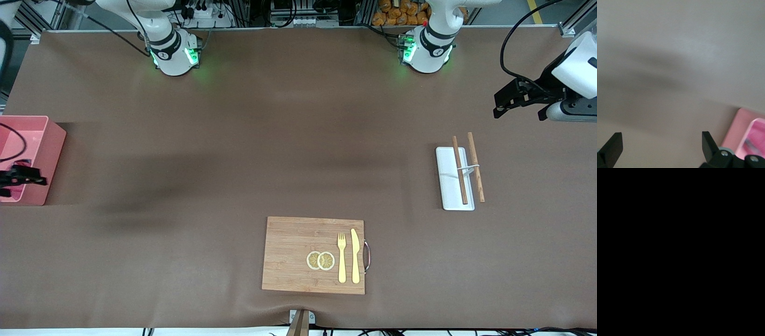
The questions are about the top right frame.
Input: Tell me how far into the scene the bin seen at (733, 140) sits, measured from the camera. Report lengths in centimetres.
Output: 44.7 cm
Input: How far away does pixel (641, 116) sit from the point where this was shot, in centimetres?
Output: 48.0 cm
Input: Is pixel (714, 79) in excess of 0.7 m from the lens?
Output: no
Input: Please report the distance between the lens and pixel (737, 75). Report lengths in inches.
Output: 17.8 in
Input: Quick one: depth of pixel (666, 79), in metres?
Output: 0.452 m
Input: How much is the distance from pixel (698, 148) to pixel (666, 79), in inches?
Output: 11.3 in
